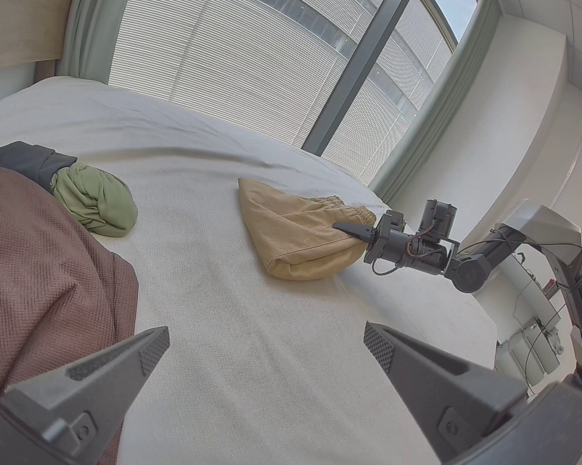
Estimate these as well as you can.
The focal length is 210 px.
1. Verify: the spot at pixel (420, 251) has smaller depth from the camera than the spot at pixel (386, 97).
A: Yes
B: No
A
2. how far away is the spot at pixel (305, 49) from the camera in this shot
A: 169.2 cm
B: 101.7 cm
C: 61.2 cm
B
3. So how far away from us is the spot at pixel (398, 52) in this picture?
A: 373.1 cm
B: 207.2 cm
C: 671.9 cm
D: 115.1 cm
D
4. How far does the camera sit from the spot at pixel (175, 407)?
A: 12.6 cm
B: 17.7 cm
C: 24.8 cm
A
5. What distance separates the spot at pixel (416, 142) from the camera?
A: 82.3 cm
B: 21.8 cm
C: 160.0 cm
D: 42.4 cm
C
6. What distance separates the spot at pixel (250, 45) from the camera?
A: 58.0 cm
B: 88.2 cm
B
